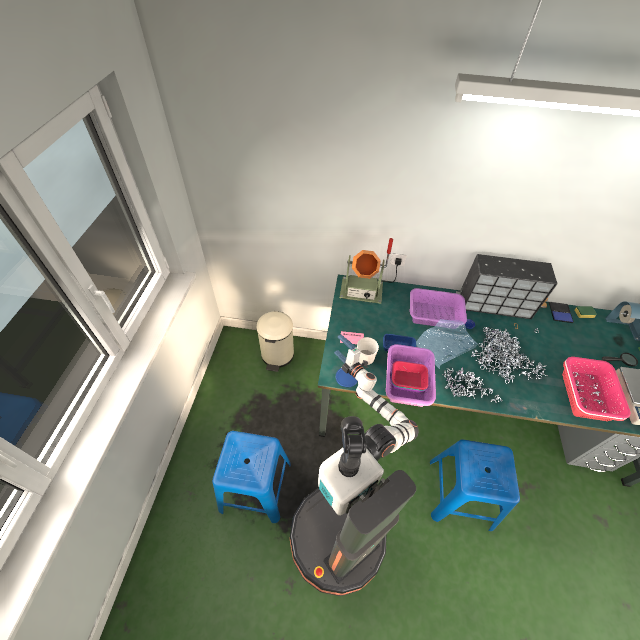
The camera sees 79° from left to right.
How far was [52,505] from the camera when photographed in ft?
4.91

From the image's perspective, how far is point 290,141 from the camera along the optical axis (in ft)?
6.06

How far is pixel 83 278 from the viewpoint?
1534 mm

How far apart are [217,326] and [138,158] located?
1464 mm

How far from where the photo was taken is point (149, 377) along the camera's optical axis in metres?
2.05

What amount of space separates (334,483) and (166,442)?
4.944 ft

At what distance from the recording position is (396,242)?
2.21 m

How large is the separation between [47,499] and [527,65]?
2.49 meters

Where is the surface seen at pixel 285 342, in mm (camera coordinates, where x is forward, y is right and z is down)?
(2663, -237, 155)

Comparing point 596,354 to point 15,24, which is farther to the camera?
point 596,354

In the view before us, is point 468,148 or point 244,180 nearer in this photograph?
point 468,148

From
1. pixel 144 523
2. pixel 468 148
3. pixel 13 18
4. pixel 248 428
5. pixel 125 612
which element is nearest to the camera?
pixel 13 18

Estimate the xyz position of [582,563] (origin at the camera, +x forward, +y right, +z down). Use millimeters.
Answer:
(2145, 1455, 1350)

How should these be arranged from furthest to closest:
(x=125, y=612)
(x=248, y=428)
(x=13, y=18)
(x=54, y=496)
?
(x=248, y=428) > (x=125, y=612) > (x=54, y=496) > (x=13, y=18)

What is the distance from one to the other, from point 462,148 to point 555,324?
118.0 cm

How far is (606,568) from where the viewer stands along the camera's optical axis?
7.000ft

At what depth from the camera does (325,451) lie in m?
2.49

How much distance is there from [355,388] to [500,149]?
1.29 meters

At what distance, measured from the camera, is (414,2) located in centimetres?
137.9

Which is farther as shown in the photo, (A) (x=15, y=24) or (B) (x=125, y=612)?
(B) (x=125, y=612)

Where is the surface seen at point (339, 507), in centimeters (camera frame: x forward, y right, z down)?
(125.8, 6.3, 61.0)

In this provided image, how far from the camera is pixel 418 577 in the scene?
2.08 metres

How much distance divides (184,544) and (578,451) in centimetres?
239.7
